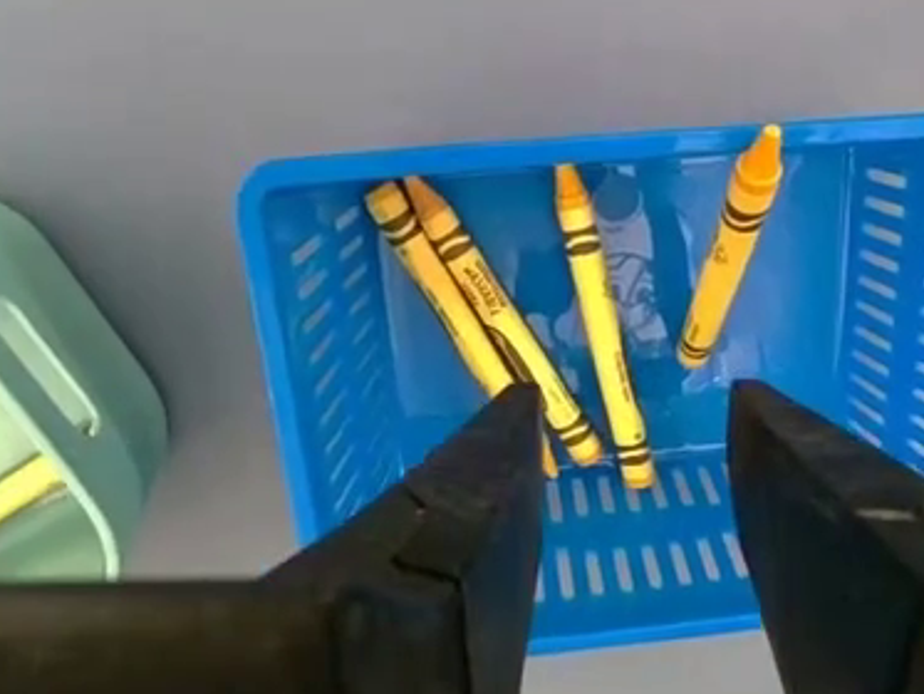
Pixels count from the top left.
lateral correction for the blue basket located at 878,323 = right
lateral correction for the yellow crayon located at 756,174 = right
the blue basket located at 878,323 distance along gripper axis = 4 inches
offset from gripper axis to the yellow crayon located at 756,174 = right: 1 inch / up: 1 inch
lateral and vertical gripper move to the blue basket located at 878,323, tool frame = right: 3 inches, down: 1 inch
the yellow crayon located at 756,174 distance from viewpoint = 6 inches
